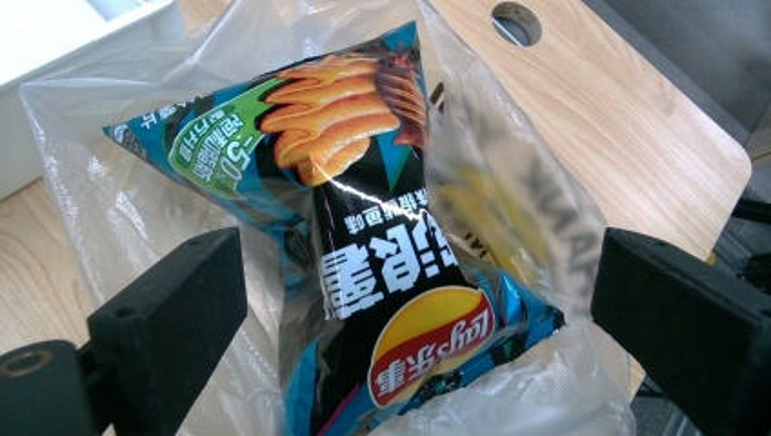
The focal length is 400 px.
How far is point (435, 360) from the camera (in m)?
0.157
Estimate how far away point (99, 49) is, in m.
0.178
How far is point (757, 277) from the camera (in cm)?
107.7
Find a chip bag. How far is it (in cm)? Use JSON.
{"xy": [300, 146], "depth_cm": 14.3}
